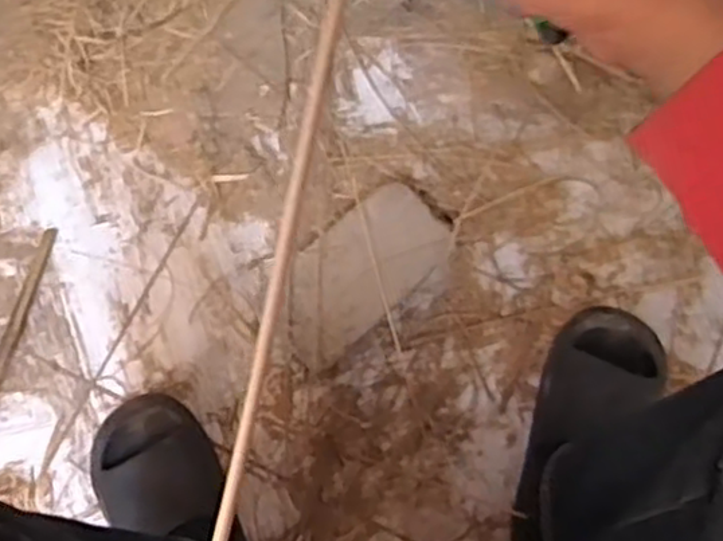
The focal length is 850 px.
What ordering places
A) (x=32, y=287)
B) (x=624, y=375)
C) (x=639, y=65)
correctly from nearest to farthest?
1. (x=639, y=65)
2. (x=624, y=375)
3. (x=32, y=287)

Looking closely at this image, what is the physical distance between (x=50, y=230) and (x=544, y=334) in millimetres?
560

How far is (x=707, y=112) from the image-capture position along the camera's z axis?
1.136ft

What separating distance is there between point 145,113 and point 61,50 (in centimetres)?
12.7

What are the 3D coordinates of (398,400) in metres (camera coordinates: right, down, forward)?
(0.040, 0.139, 0.903)

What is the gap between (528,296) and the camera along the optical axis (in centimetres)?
94.2

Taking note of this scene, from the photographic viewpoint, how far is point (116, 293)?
94.0 centimetres

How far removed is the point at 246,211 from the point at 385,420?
0.283 meters

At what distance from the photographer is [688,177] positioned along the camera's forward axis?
0.376 metres

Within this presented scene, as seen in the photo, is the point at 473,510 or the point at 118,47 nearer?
the point at 473,510

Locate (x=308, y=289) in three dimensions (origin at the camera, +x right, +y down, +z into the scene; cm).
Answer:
(-5.5, 2.0, 89.0)

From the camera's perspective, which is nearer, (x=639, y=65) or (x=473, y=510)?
(x=639, y=65)

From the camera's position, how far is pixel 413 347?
922 mm

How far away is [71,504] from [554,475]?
49.1 centimetres

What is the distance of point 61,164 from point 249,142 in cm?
21.6

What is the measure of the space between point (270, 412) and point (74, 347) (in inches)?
8.88

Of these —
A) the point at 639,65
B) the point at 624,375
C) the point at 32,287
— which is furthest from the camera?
the point at 32,287

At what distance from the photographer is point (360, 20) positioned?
1.061m

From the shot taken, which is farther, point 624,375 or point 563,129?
point 563,129

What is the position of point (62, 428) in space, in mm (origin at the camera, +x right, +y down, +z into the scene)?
(-315, 168, 902)

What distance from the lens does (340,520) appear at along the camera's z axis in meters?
0.874

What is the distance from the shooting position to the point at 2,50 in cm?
101.6

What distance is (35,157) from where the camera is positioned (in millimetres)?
986
